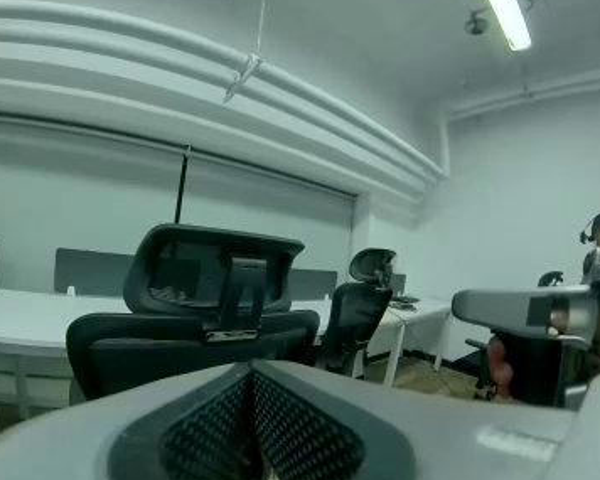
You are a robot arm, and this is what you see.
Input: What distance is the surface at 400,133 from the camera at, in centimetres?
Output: It's 269.2 cm away.
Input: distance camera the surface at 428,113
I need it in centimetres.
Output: Close to 290.5 cm.
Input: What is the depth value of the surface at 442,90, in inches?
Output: Around 102.4 in.
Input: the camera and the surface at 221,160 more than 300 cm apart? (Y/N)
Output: N.
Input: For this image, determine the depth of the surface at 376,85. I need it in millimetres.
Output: Maybe 2481 mm.
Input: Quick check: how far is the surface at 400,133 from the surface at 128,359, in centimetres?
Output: I'd say 305.4 cm.
